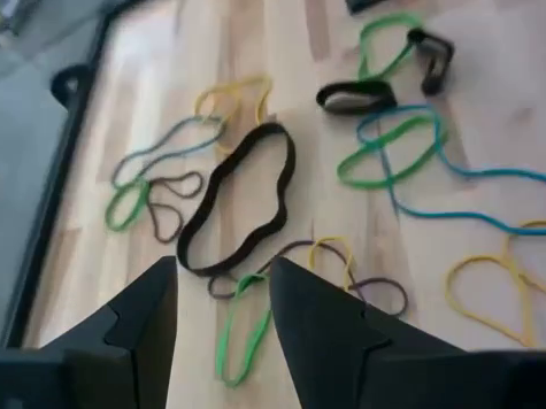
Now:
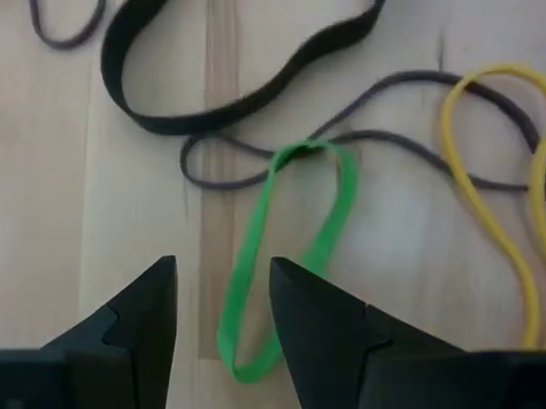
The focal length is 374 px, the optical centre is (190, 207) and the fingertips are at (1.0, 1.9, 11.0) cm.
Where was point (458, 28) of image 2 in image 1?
[317, 220]
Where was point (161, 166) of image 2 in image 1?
[201, 290]
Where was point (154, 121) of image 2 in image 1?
[199, 270]
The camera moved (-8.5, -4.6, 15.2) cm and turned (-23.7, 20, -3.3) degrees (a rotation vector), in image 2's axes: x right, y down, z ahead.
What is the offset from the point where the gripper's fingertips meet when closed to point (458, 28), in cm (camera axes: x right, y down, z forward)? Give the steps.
In image 1: (317, 220)
Lens distortion: small
Corrected for the turn = (317, 220) rotated by (23.7, -20, 3.3) degrees = (188, 64)
Disparity in x = 188 − 458 = -270 px
Pixels from centre = 188 − 190 = -2 px
Depth = (focal length × move right − pixels from centre × move ahead) / disparity = (374 × (-8.5) − (-2) × 15.2) / (-270) = (-3179 − (-30.4)) / (-270) = -3148.6 / (-270) = 11.7 cm
Right of the camera ≈ 8.5 cm
Down from the camera ≈ -5.7 cm
Offset = (right, down, depth) − fingertips = (8.5, -5.7, 11.7) − (1.0, 1.9, 11.0) = (7.5, -7.6, 0.7) cm
Between the fingers? no
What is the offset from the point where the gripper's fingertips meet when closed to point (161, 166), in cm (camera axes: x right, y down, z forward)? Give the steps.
In image 1: (201, 290)
Lens distortion: small
Corrected for the turn = (201, 290) rotated by (23.7, -20, 3.3) degrees = (64, 128)
Disparity in x = 64 − 161 = -97 px
Pixels from centre = 64 − 190 = -126 px
Depth = (focal length × move right − pixels from centre × move ahead) / disparity = (374 × (-8.5) − (-126) × 15.2) / (-97) = (-3179 − (-1915.2)) / (-97) = -1263.8 / (-97) = 13.0 cm
Right of the camera = (x − centre x) × depth / focal length = (161 − 190) × 13.0 / 374 = -1.0 cm
Down from the camera = (y − centre y) × depth / focal length = (166 − 207) × 13.0 / 374 = -1.4 cm
Offset = (right, down, depth) − fingertips = (-1.0, -1.4, 13.0) − (1.0, 1.9, 11.0) = (-2.0, -3.3, 2.0) cm
Between the fingers? no
